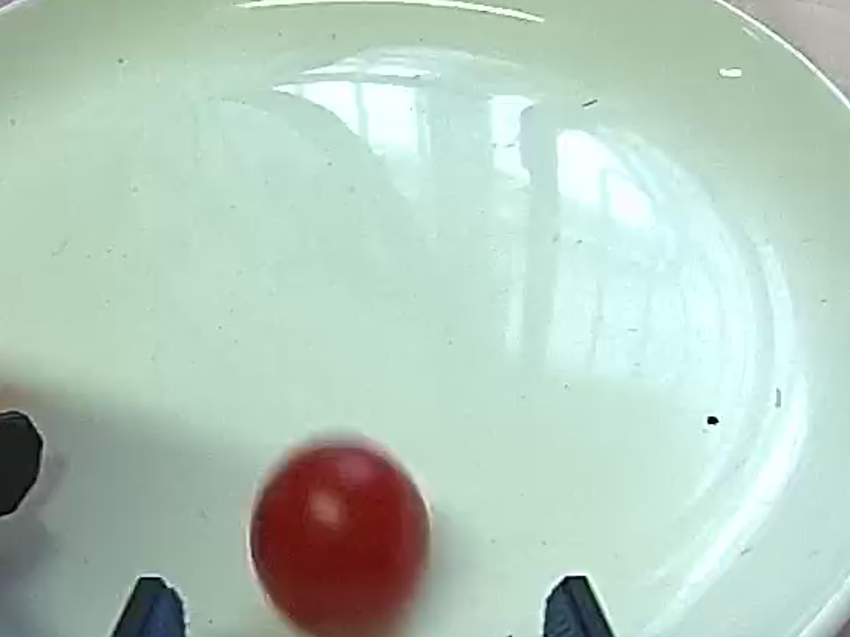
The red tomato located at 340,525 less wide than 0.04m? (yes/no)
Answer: Yes
